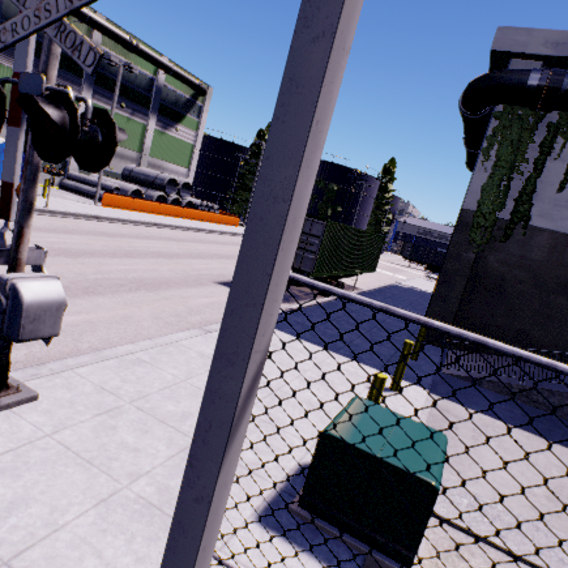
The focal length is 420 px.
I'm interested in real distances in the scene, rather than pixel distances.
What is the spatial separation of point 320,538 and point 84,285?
1004 centimetres

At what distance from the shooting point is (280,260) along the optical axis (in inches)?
67.8

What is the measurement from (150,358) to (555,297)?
1301cm

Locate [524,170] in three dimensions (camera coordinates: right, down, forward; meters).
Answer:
(8.13, -3.84, 13.96)

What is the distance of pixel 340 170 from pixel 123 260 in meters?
52.7

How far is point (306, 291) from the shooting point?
20357 millimetres

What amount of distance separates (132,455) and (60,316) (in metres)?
1.90

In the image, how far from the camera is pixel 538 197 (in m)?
13.8

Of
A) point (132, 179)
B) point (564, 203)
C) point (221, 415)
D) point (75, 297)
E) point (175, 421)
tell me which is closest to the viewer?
point (221, 415)

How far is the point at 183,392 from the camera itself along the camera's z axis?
6.87 meters

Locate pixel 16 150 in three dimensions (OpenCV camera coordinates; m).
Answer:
(-3.17, -1.58, 5.03)

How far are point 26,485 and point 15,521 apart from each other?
1.56 ft

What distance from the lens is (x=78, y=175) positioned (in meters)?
36.8

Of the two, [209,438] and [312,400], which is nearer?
[209,438]

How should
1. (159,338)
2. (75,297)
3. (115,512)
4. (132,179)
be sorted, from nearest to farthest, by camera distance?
(115,512) < (159,338) < (75,297) < (132,179)

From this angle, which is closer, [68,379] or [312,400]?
[68,379]

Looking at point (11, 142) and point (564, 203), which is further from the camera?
point (564, 203)

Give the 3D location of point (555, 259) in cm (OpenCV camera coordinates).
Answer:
(903, -82, 1370)

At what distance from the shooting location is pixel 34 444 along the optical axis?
4797 mm

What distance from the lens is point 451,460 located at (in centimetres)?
704

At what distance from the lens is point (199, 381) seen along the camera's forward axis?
738cm

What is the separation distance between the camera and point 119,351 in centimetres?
767

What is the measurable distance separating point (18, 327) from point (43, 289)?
0.50 meters
